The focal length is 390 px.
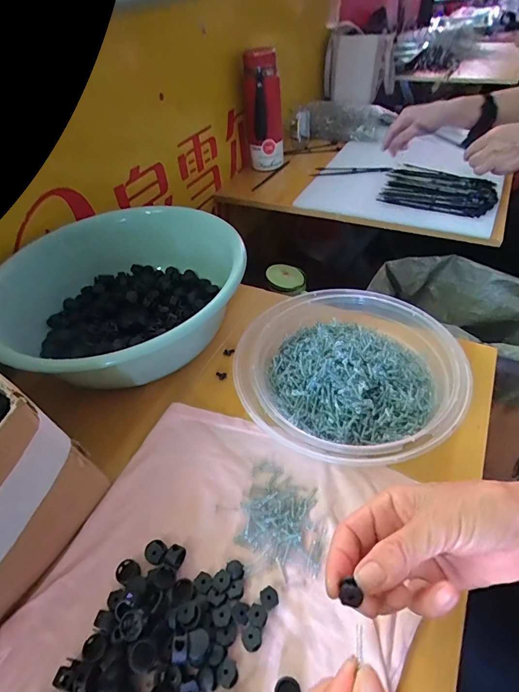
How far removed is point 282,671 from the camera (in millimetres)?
256

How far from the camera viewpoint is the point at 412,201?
2.465 ft

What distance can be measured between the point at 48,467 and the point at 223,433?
0.161 metres

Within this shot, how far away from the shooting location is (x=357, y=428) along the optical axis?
0.358 meters

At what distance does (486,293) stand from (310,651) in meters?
0.687

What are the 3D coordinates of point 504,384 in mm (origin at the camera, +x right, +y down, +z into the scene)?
(394, 62, 619)

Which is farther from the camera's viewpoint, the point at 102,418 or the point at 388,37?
the point at 388,37

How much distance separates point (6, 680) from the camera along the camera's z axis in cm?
26.5

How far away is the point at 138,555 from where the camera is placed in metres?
0.311

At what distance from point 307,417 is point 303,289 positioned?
45.5 cm

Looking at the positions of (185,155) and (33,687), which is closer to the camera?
(33,687)

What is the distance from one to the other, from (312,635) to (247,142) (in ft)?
3.041

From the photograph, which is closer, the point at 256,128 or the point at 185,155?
the point at 185,155

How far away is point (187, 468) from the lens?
36.3 centimetres

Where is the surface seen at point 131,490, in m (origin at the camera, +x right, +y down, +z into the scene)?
(-0.117, 0.132, 0.352)

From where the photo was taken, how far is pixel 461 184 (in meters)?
0.734

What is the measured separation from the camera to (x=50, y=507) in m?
0.285

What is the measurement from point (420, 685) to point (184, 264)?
19.80 inches

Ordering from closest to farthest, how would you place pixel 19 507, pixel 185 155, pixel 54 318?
pixel 19 507, pixel 54 318, pixel 185 155

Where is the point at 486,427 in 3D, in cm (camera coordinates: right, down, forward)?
(22.1, 7.9, 37.5)

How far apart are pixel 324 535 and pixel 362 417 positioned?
10.8 centimetres

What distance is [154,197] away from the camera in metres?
0.725

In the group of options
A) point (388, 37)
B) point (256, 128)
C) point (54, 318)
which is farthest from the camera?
point (388, 37)
